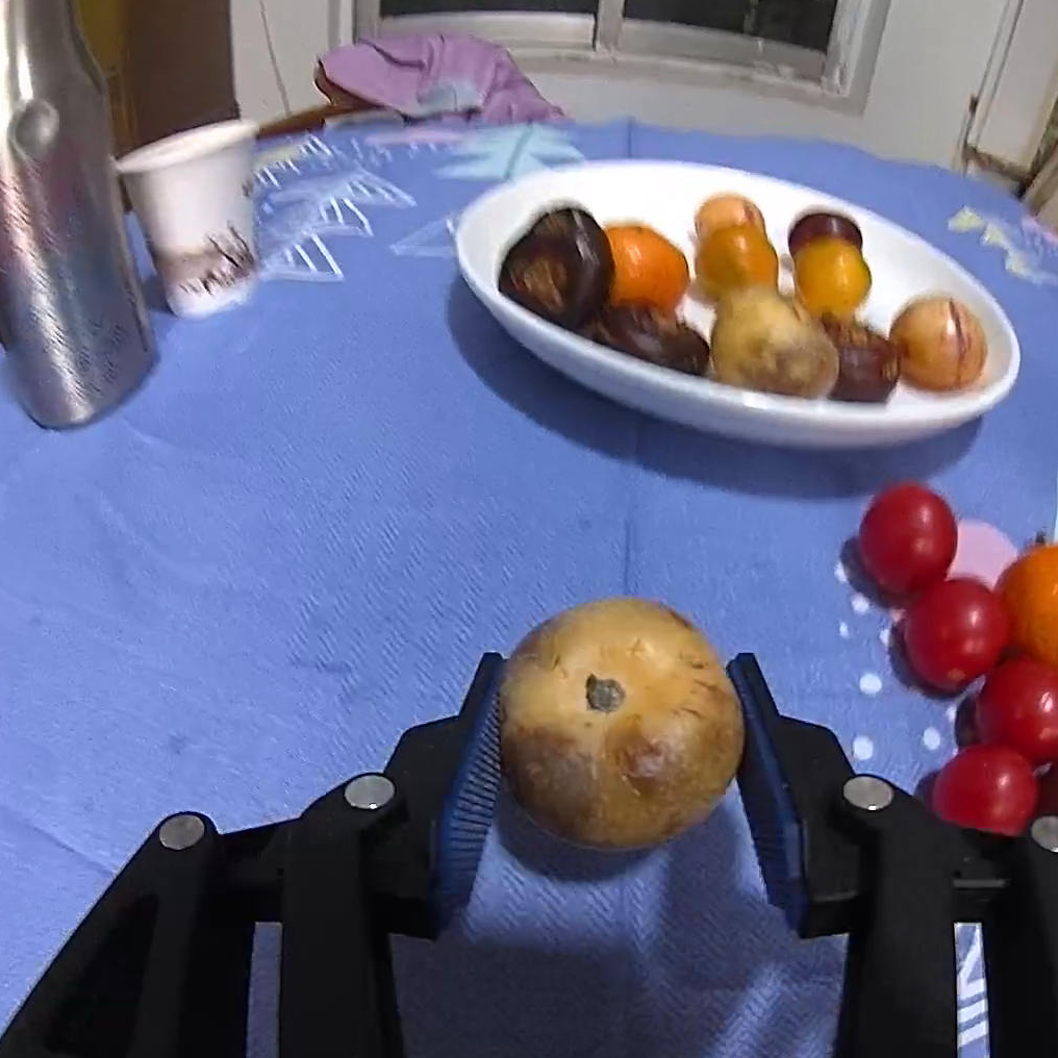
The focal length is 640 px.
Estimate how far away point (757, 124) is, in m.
1.20
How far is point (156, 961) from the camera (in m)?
0.04
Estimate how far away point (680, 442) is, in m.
0.22
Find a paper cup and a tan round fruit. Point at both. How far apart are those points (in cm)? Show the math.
Paper cup: at (189, 182), depth ≈ 20.4 cm
Tan round fruit: at (616, 700), depth ≈ 9.4 cm
Offset in the image plane ≈ 25.3 cm
Depth offset = 20.4 - 9.4 = 11.0 cm
Straight-line distance = sqrt(offset in the image plane^2 + depth offset^2) = sqrt(25.3^2 + 11.0^2) = 27.6 cm
